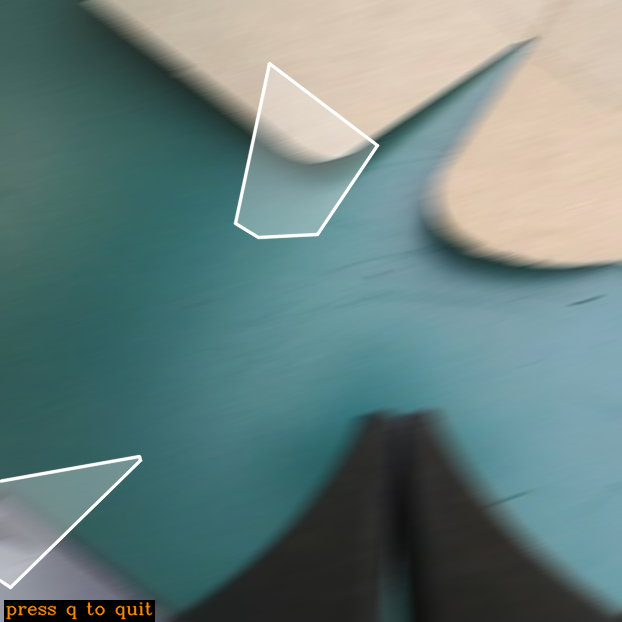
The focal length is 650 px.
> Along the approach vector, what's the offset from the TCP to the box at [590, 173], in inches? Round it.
The gripper's remaining advance to be level with the box at [590, 173] is 6 inches.
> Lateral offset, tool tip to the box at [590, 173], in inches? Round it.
The lateral move that lines the hand up with the box at [590, 173] is 3 inches right.
